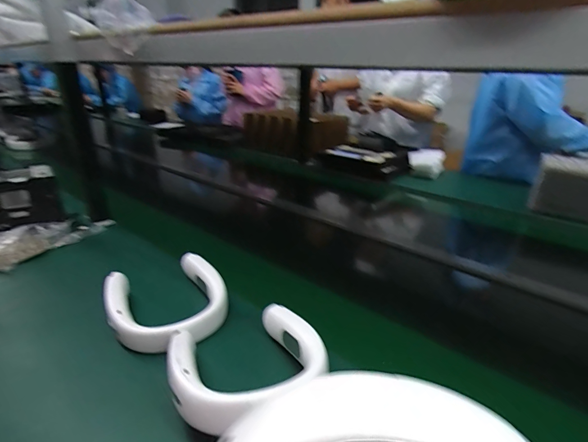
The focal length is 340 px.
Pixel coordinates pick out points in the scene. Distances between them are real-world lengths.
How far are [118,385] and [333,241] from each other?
1.392 metres

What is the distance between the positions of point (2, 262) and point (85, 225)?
0.203 meters

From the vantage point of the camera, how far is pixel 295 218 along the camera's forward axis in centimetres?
180.6

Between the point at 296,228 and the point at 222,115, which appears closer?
the point at 296,228

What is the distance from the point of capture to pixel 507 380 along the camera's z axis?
0.645 meters

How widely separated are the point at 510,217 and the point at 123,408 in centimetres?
124.6

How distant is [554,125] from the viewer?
1218 mm

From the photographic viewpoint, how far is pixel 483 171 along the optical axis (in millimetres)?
1459

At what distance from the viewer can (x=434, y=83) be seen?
1633 mm

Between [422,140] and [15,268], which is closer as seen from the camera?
[15,268]

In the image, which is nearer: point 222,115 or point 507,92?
point 507,92

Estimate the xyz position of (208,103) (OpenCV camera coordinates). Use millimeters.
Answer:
(-619, -843, 2483)

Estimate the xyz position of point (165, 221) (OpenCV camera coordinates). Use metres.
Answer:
(-0.416, 0.001, 1.117)

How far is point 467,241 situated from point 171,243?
1.148 metres

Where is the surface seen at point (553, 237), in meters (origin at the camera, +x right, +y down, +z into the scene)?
(0.847, 0.052, 1.125)

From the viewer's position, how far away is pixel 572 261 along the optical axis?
111.5 centimetres

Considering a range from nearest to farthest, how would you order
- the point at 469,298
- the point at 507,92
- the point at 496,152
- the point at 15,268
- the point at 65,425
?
the point at 65,425, the point at 15,268, the point at 507,92, the point at 496,152, the point at 469,298

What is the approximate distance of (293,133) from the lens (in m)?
1.674

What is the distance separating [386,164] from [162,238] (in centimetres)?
93.2

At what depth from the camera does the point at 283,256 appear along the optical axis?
74.99 inches

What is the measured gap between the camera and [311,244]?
1.875m

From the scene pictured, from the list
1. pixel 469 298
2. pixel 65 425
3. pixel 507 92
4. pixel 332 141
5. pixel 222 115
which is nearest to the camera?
pixel 65 425

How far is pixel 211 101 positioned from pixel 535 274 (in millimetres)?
2191
